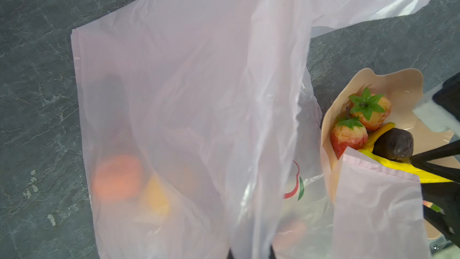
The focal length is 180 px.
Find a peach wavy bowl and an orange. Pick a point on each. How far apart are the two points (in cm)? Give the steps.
Peach wavy bowl: at (399, 85), depth ≈ 30.5 cm
Orange: at (118, 173), depth ≈ 26.4 cm
Difference across the image ≈ 46.6 cm
Depth difference = 30.5 - 26.4 = 4.1 cm
Straight-line distance = √(difference across the image² + depth difference²) = √(46.6² + 4.1²) = 46.8 cm
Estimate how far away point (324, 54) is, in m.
0.341
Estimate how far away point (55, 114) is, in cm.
26.9
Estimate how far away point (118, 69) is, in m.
0.278
